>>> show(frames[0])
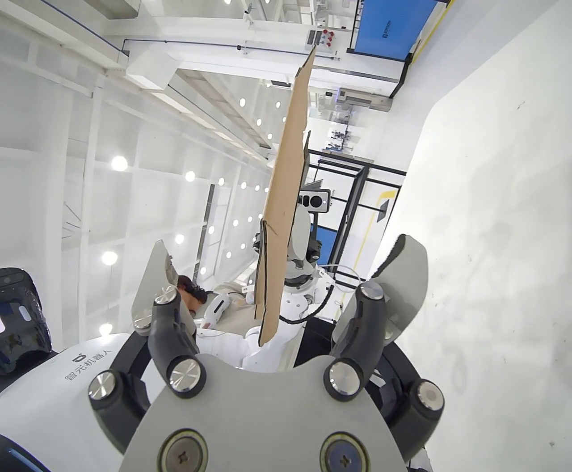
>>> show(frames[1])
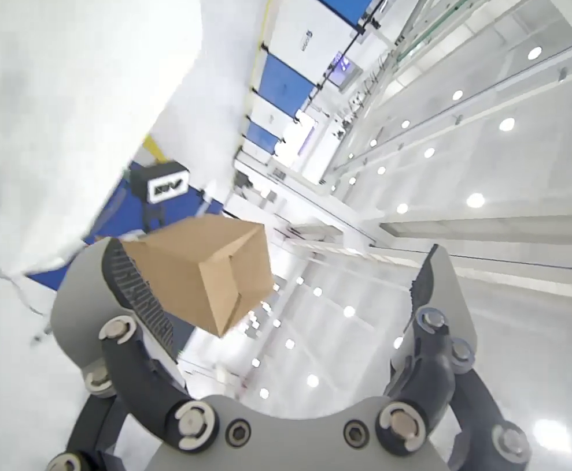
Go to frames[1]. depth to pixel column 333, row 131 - 7.80 m
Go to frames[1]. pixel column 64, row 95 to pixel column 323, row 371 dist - 7.58 m
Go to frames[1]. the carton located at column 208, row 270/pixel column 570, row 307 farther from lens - pixel column 570, row 307
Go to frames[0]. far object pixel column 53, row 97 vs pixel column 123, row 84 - pixel column 123, row 84
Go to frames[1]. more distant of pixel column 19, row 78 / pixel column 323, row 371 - pixel column 323, row 371
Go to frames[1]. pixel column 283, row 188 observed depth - 7.10 m
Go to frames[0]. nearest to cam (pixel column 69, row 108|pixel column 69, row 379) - pixel column 69, row 379
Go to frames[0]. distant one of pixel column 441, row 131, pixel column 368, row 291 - pixel column 441, row 131
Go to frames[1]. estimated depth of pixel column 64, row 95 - 0.35 m
